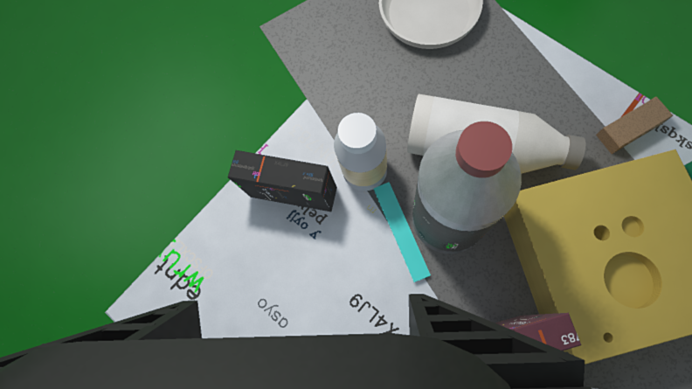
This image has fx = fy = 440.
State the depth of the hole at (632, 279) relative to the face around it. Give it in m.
0.013 m

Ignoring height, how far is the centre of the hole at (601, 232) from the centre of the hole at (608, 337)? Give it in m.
0.082 m

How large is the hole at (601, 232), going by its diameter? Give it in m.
0.013 m

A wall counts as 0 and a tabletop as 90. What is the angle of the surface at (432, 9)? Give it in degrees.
90 deg

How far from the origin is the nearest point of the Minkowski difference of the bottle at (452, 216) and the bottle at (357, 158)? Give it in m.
0.038 m

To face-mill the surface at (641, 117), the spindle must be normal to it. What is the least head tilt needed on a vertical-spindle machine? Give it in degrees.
0 deg

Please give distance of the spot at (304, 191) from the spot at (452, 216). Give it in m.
0.136 m

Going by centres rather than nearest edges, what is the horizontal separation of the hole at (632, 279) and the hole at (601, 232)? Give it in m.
0.042 m

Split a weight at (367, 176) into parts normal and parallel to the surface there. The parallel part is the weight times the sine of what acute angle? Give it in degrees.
90 deg

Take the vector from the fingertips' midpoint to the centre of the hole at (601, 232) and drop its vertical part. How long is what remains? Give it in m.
0.209 m

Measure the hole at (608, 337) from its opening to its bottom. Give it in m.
0.010 m

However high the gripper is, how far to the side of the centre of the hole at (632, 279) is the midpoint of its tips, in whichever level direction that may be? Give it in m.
0.217 m

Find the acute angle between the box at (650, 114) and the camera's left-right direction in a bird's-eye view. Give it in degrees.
29 deg

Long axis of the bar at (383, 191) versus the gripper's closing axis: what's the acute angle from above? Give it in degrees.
69 deg

